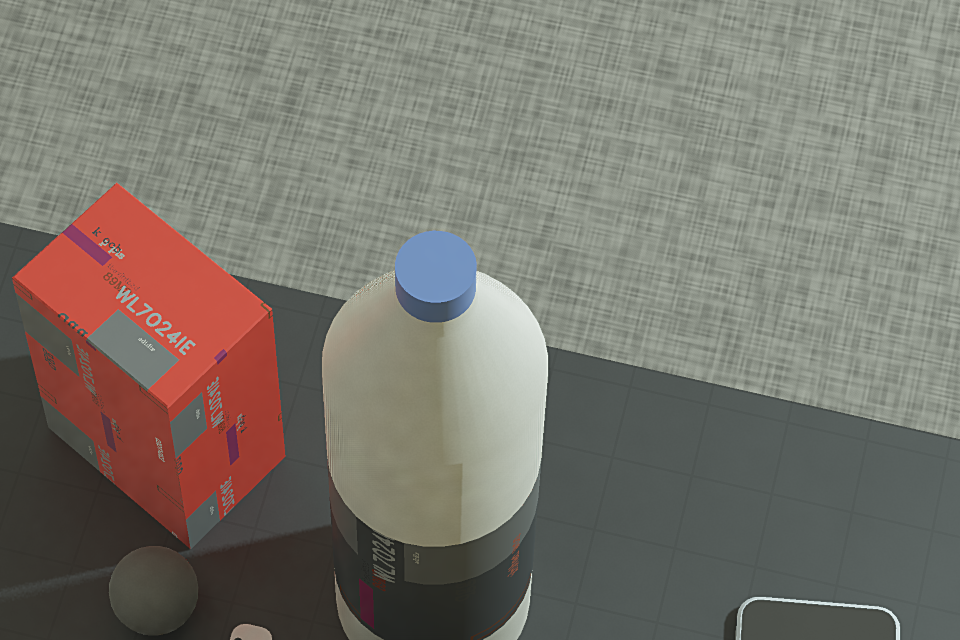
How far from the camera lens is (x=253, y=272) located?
256.4 centimetres

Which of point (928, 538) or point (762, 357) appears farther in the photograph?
point (762, 357)

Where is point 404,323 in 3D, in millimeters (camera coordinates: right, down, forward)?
(-28, 1, 1166)

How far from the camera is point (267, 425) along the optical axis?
1.410m

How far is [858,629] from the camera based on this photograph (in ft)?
4.633

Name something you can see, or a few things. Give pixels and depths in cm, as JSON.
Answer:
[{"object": "box", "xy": [153, 363], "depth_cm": 131.2}, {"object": "bottle", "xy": [434, 449], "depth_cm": 119.5}]

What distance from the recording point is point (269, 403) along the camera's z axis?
4.576 ft

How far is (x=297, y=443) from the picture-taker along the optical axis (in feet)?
4.788

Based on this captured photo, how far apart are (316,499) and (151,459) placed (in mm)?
102

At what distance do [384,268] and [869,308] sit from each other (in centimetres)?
39.7

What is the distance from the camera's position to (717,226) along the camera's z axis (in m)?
2.591

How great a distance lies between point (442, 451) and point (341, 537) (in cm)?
13.6

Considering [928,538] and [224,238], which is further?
[224,238]

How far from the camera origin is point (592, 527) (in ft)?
4.731

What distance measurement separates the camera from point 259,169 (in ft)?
8.559

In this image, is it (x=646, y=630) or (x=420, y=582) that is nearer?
(x=420, y=582)

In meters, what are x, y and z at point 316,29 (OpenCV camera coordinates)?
(-0.139, -0.247, 2.673)

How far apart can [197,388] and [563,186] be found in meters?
1.312
